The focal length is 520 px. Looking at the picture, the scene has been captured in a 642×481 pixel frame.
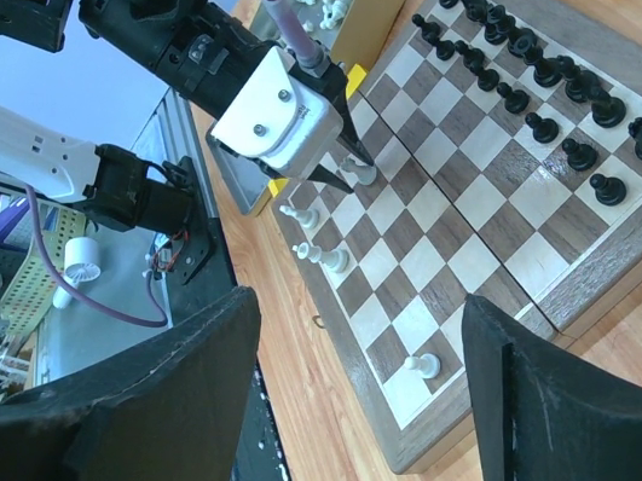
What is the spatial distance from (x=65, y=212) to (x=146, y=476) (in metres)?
0.99

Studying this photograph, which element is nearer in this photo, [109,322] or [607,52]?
[607,52]

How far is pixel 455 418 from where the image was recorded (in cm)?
30.5

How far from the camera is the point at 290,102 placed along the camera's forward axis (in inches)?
9.63

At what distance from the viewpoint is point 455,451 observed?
0.33 metres

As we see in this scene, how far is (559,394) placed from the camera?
7.0 centimetres

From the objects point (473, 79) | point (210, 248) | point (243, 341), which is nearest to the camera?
point (243, 341)

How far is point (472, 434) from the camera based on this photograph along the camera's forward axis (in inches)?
12.59

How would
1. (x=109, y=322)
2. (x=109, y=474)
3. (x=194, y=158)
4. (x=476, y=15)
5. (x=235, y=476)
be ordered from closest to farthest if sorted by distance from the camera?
1. (x=109, y=474)
2. (x=476, y=15)
3. (x=235, y=476)
4. (x=194, y=158)
5. (x=109, y=322)

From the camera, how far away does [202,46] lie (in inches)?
11.84

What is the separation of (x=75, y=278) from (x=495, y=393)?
0.93m

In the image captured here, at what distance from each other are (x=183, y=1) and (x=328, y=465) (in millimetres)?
336

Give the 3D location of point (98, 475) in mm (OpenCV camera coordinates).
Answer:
(-28, 30, 69)

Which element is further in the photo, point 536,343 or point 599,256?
point 599,256

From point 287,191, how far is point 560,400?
0.45 metres

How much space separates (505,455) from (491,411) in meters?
0.01

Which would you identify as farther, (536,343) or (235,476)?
(235,476)

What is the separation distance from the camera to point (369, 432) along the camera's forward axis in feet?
1.26

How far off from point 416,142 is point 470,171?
6.2 cm

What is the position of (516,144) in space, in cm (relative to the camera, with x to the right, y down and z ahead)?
(12.7, -6.2, 32.2)

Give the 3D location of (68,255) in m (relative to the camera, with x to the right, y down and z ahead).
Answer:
(-0.416, 0.025, 0.913)

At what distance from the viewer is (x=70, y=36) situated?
0.82 meters

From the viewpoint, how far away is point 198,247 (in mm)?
659
